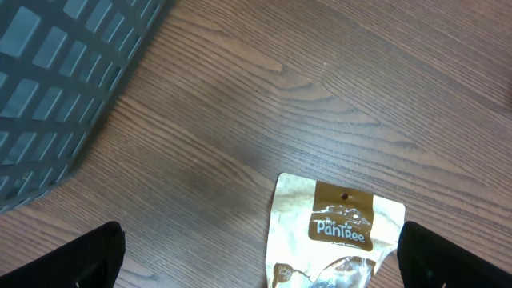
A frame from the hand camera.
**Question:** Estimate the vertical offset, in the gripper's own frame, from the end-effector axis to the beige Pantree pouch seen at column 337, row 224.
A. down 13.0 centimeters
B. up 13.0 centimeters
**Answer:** A

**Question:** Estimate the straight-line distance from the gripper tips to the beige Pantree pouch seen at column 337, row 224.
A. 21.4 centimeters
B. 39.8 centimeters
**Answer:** A

